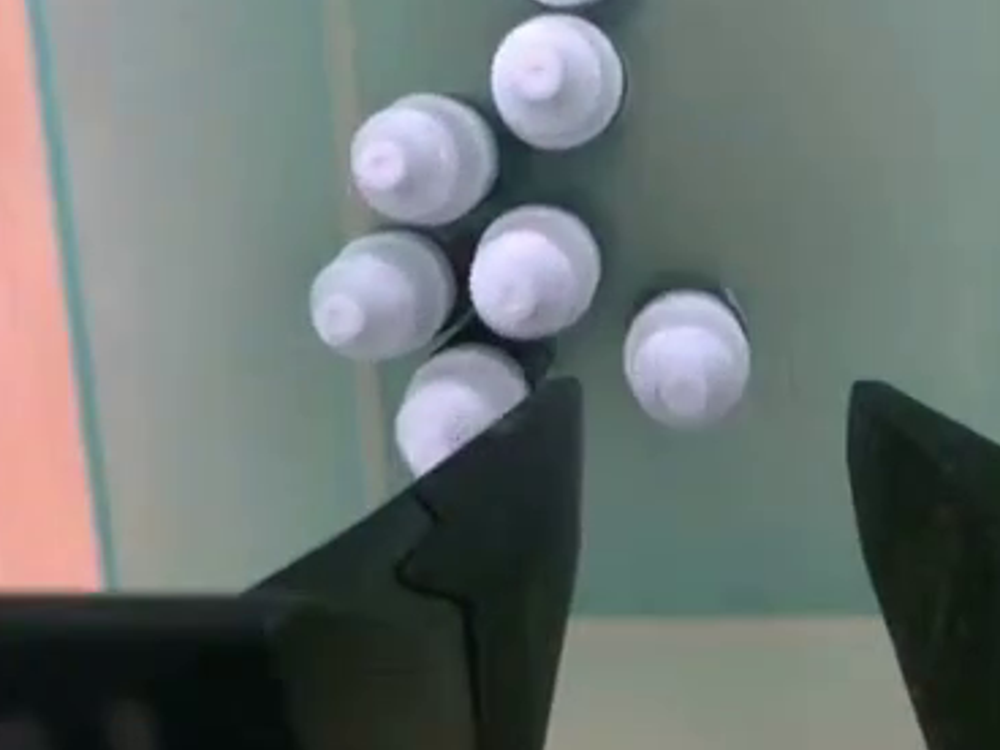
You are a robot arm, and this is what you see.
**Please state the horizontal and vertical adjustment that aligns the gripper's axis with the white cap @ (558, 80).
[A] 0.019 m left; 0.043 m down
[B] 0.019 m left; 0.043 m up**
B

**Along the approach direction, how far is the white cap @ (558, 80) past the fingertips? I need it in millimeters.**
17 mm.

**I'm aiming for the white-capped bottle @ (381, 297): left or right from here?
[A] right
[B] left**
B

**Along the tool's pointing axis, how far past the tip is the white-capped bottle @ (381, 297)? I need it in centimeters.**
0.9 cm.

